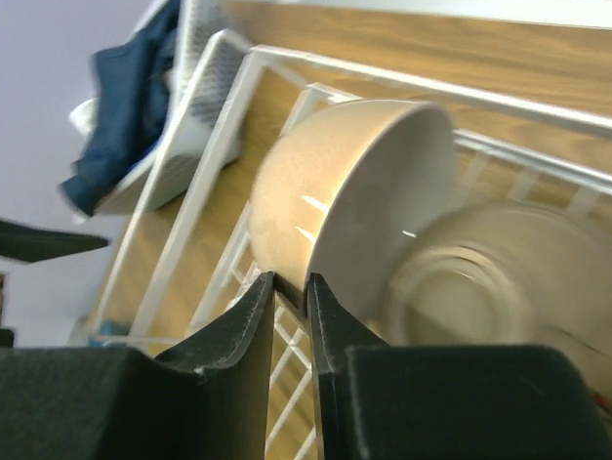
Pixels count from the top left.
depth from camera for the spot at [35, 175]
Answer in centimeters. The camera is 67.0 centimeters from the spot at [35, 175].
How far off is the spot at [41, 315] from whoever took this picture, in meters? I'd say 0.802 meters.
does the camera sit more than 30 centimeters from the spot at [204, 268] Yes
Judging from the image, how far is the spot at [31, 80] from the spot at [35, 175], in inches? Around 6.3 inches, point to point.
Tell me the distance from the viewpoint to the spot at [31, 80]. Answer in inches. Depth: 23.8 inches.
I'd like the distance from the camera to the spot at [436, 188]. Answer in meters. Close to 0.193 meters.
